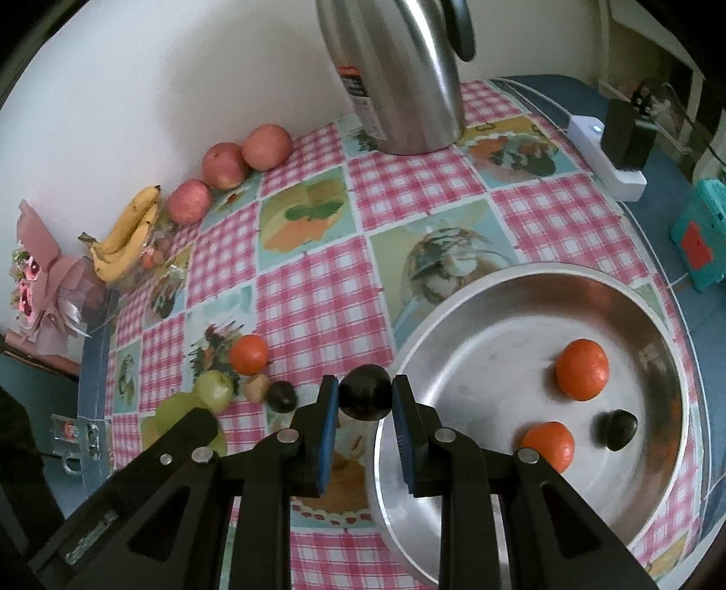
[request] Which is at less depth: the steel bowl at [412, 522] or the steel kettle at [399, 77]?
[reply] steel bowl
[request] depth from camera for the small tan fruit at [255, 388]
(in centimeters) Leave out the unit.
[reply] 21.0
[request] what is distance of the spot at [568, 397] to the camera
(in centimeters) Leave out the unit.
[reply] 14.7
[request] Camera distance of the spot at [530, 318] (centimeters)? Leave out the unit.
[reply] 17.2
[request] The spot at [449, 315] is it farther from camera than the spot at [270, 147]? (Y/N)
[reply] N
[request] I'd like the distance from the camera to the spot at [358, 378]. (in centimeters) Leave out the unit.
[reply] 12.1
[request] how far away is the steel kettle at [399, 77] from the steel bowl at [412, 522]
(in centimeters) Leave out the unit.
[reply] 35.5
